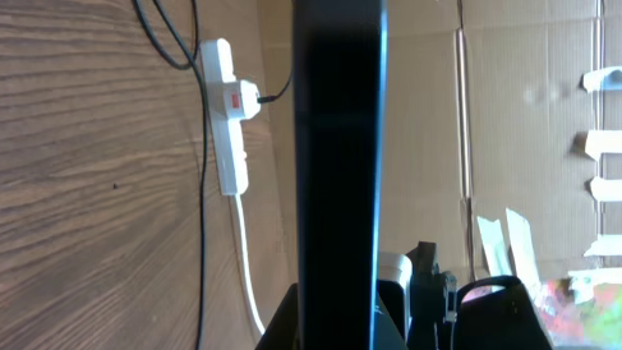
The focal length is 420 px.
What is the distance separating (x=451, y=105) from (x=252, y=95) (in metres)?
0.545

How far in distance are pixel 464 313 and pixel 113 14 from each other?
0.345 meters

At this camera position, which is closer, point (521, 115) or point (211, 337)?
point (211, 337)

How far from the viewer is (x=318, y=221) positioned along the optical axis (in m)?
0.054

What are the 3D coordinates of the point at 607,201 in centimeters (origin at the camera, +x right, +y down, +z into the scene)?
(70.0, 6.2, 93.0)

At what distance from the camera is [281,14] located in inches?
35.77

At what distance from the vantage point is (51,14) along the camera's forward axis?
26.6 cm

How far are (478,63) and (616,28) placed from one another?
314 mm

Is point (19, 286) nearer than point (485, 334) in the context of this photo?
Yes

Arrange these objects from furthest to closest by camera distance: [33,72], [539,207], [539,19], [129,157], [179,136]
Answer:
[539,207] → [539,19] → [179,136] → [129,157] → [33,72]

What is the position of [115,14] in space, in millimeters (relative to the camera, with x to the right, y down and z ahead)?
(-157, -129, 339)

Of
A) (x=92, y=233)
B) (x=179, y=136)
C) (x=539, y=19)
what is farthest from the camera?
(x=539, y=19)

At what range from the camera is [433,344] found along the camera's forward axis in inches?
8.30

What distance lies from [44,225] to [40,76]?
0.088 metres

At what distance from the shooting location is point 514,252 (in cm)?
97.0

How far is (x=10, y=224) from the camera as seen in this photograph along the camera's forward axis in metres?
0.226

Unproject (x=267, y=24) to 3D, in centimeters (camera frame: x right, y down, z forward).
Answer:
(-9.4, -33.0, 90.6)

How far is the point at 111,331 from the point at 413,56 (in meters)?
0.795

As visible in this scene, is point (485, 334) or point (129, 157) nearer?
point (485, 334)

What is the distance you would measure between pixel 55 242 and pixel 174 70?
0.241 metres

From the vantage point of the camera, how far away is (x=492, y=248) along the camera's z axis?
972 mm

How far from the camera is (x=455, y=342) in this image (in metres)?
0.263

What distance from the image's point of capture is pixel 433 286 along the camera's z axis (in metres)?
0.200
